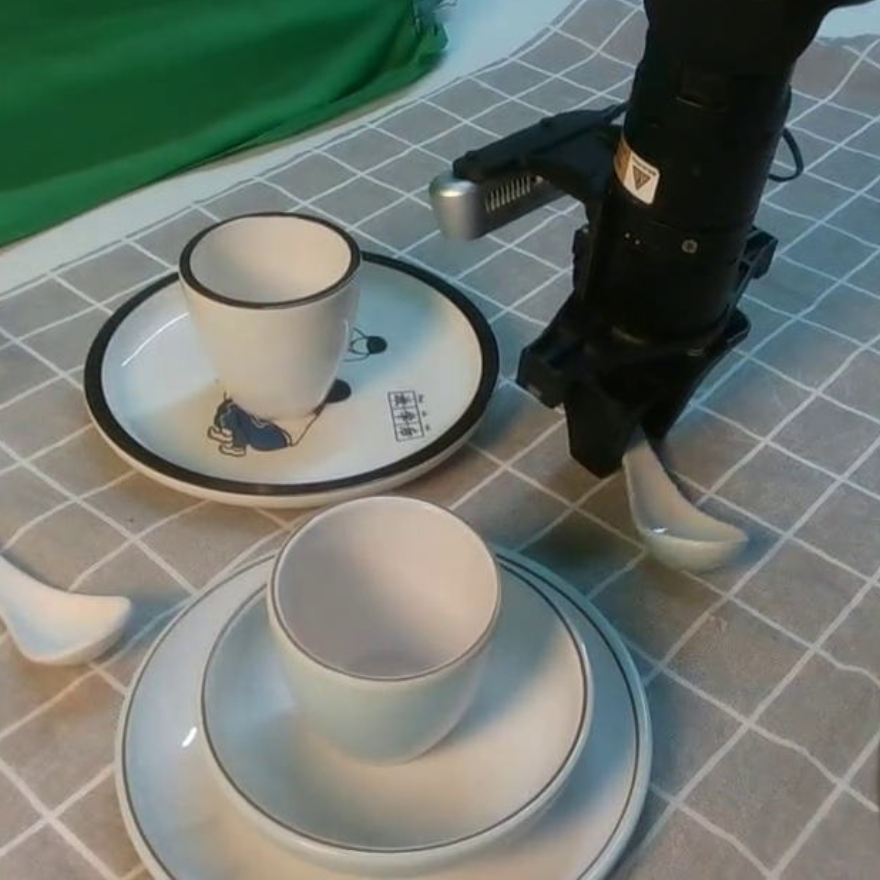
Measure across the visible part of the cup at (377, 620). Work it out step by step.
Actual size ≈ 8.3 cm
Edge pixels: (344, 750), (410, 498)
Apparent size = sqrt((410 - 344)^2 + (750 - 498)^2) = 260 px
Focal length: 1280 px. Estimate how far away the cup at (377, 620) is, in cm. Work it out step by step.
Depth = focal length * actual size / apparent size = 1280 * 8.3 / 260 = 40.9 cm
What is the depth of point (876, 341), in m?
0.663
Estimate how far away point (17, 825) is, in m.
0.432
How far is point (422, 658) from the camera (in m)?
0.428
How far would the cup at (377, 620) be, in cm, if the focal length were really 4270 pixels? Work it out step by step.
Depth = focal length * actual size / apparent size = 4270 * 8.3 / 260 = 136.3 cm
